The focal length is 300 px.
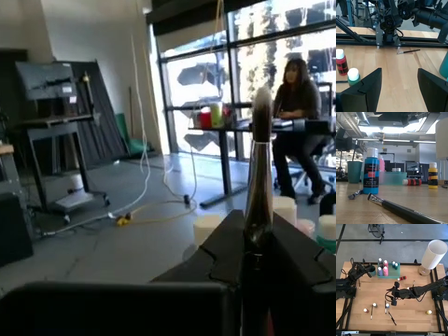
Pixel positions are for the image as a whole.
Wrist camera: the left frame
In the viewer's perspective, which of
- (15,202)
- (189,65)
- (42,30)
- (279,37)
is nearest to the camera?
(15,202)

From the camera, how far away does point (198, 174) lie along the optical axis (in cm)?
412.3

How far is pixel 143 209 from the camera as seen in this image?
10.233ft

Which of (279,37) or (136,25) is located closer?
(279,37)

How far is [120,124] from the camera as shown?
5.53 meters

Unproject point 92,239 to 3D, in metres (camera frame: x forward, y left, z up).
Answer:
(2.610, 0.599, -0.586)

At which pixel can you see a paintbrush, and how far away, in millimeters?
(258, 177), 79 millimeters

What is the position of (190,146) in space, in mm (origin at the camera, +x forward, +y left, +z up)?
(4978, -390, 358)

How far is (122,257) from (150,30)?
4.01 meters

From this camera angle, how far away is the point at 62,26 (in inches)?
194.49

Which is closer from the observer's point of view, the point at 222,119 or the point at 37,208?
the point at 222,119

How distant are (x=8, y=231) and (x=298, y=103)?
8.373ft

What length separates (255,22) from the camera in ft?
11.92

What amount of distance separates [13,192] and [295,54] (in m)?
3.15

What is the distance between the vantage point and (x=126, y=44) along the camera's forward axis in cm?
511.8

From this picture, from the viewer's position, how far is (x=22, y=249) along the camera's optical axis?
8.129 ft

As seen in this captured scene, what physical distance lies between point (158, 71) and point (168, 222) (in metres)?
3.21

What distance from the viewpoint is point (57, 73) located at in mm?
3033
